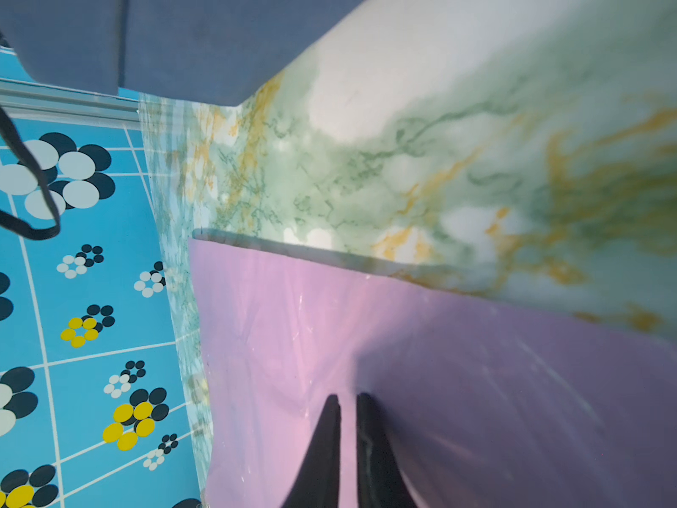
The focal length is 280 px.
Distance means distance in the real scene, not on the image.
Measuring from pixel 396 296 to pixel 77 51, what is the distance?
0.12m

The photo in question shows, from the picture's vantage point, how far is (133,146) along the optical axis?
56.7 cm

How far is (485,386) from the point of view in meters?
0.06

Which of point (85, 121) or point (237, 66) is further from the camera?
point (85, 121)

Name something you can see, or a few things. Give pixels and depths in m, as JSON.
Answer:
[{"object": "paper", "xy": [271, 329], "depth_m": 0.151}, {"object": "box", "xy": [183, 43], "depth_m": 0.087}]

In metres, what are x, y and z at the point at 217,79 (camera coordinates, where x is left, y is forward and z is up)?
(0.047, 0.112, 0.064)

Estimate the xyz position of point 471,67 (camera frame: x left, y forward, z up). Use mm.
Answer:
(-27, 55, 35)

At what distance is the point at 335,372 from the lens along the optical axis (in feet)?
0.36

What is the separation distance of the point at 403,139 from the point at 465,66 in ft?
0.06

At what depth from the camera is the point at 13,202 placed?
1.547 ft

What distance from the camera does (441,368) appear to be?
7.0 centimetres

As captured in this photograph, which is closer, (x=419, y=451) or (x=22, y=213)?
(x=419, y=451)

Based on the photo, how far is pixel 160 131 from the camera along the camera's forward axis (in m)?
0.34

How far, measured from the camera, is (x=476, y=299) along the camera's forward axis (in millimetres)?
61

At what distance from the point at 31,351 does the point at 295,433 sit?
56.5 cm

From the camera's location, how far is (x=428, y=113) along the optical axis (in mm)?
64

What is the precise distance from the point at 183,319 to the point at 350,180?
0.40 meters
